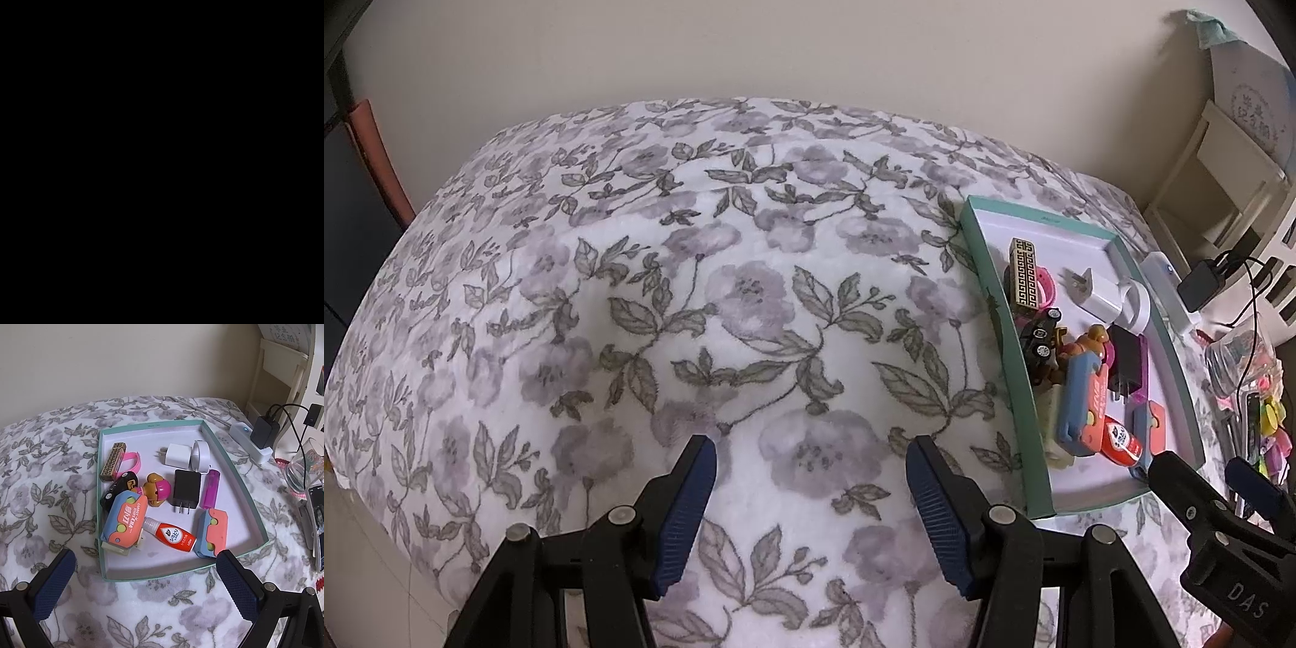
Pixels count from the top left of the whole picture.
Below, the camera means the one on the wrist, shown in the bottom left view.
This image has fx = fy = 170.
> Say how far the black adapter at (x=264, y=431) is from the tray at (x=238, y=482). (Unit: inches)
About 5.2 inches, straight-line.
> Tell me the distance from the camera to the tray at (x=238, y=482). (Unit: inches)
The tray at (x=238, y=482) sits about 10.7 inches away.
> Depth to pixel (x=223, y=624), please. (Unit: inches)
Roughly 6.2 inches from the viewpoint.
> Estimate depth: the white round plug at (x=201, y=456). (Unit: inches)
Somewhere near 10.6 inches.
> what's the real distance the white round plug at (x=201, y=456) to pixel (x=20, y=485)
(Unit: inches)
Somewhere around 14.6 inches.
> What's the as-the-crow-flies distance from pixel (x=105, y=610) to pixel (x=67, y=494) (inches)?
The distance is about 7.9 inches.
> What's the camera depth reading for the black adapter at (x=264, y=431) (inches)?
Estimated at 11.4 inches.
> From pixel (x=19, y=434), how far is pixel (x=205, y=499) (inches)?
Straight line: 23.3 inches.
